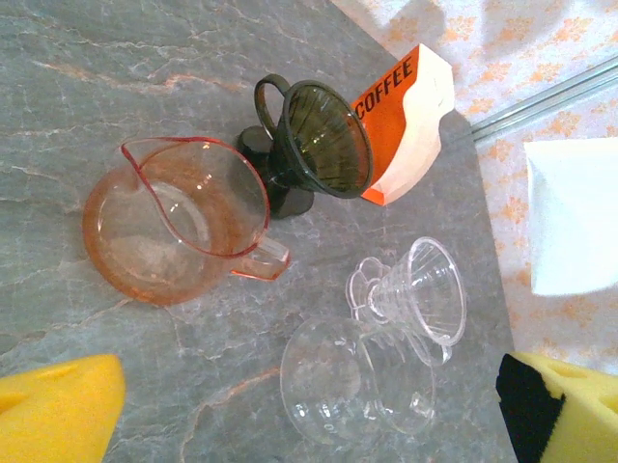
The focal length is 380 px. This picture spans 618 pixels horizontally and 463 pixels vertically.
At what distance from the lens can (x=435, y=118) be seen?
424mm

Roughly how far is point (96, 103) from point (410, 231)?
15.90 inches

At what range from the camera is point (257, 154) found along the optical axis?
351 mm

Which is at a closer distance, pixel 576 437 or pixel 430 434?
pixel 576 437

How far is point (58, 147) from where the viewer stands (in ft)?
0.815

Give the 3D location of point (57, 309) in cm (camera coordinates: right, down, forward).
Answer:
(-14.7, 4.6, 22.4)

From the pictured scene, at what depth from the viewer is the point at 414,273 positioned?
0.401 metres

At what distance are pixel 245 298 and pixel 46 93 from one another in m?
0.204

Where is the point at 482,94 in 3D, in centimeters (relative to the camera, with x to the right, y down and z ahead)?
(36.0, -28.0, 76.3)

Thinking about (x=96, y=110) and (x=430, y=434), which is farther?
(x=430, y=434)

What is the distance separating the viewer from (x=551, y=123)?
2.487ft

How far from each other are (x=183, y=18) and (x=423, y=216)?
1.315 ft

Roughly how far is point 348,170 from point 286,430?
0.229 meters

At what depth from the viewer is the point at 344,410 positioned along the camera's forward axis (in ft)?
1.158

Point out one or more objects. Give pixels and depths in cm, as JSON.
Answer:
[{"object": "pink jug", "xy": [174, 231], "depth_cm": 19.7}]

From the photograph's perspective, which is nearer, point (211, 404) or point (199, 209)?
point (211, 404)

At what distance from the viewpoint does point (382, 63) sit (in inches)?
24.23

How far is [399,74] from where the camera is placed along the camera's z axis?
1.387ft
